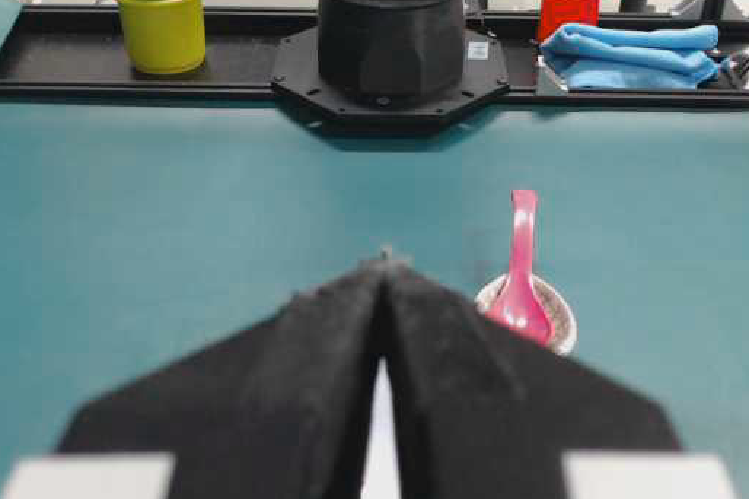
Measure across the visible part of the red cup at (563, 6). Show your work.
Actual size: about 5.6 cm
Opposite edges: (541, 5), (599, 9)
Size in pixels = sqrt((599 - 541)^2 + (9 - 5)^2) = 58 px
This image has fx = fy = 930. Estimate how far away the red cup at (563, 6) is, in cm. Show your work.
Distance from the camera = focal length * actual size / size in pixels = 930 * 5.6 / 58 = 89.8 cm
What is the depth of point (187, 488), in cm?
6.2
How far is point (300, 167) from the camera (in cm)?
74.3
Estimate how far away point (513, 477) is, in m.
0.063
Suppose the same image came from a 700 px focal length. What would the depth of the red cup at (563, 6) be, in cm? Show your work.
Distance from the camera = focal length * actual size / size in pixels = 700 * 5.6 / 58 = 67.6 cm
